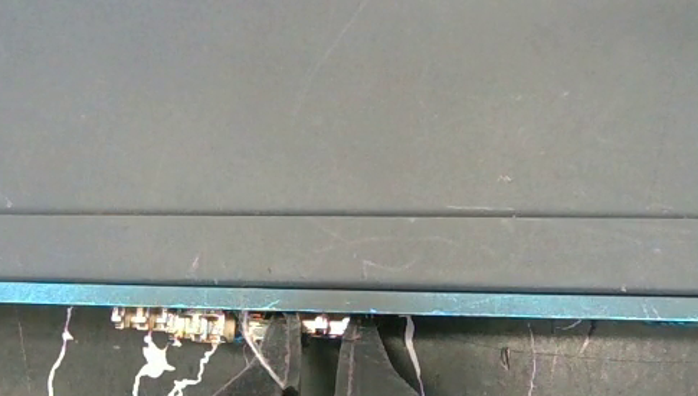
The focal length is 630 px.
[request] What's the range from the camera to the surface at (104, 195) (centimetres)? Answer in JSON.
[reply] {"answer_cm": 14.5}
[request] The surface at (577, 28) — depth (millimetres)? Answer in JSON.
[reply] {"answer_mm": 138}
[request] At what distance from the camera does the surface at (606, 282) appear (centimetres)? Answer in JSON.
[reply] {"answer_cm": 12.5}
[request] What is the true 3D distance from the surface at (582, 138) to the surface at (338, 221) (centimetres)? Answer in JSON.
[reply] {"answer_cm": 5.4}
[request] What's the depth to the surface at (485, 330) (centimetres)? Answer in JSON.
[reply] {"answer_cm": 16.6}
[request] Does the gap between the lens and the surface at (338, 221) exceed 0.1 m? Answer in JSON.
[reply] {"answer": true}
